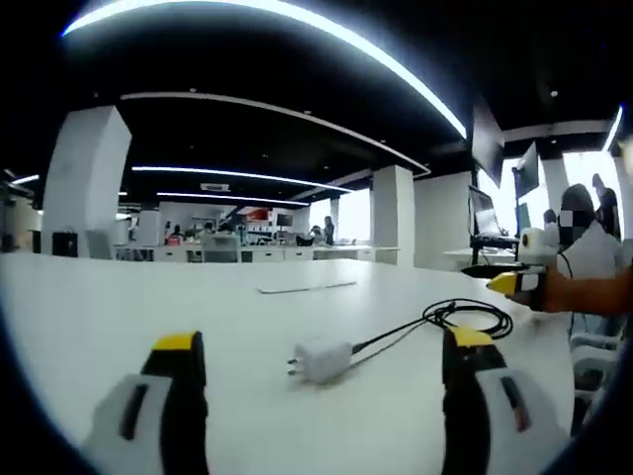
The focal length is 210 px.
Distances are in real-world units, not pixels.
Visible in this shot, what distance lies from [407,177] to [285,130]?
9.902 ft

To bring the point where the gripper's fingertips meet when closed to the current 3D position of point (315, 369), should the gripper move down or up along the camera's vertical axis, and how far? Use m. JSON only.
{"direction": "down", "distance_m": 0.067}

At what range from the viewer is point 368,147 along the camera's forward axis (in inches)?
152.76

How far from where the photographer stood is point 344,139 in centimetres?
356.1

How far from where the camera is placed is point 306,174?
5270mm

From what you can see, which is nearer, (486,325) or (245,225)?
(486,325)

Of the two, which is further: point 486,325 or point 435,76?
point 435,76

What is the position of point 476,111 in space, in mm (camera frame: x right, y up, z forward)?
(648, 521, 563)

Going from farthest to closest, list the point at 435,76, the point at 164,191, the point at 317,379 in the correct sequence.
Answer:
1. the point at 164,191
2. the point at 435,76
3. the point at 317,379

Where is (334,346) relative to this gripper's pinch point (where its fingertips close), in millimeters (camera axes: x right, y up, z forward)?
(16, -50, 48)

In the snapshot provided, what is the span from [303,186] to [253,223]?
1887 mm

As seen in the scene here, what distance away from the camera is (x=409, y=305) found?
0.39 meters

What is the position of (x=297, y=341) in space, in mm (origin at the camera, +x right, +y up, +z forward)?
(-31, -138, 248)

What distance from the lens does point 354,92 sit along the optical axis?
227.1 cm

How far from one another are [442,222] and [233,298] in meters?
5.12

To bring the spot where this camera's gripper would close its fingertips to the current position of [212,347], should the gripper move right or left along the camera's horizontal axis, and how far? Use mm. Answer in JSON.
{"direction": "left", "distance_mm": 131}

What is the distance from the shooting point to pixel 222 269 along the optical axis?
2.578 ft

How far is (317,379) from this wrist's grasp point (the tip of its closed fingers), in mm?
88

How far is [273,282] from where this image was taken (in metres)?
0.61

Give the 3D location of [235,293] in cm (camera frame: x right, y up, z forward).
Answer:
(-20.4, -13.7, 46.2)

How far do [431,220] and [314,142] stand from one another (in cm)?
335.8

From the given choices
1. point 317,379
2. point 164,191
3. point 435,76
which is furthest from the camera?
point 164,191

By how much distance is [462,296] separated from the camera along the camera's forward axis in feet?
1.33

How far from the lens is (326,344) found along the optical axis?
0.17m

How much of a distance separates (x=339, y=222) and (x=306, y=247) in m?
3.44

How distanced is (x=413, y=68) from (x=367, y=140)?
1.79 metres

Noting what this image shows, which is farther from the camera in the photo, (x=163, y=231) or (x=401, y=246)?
(x=401, y=246)
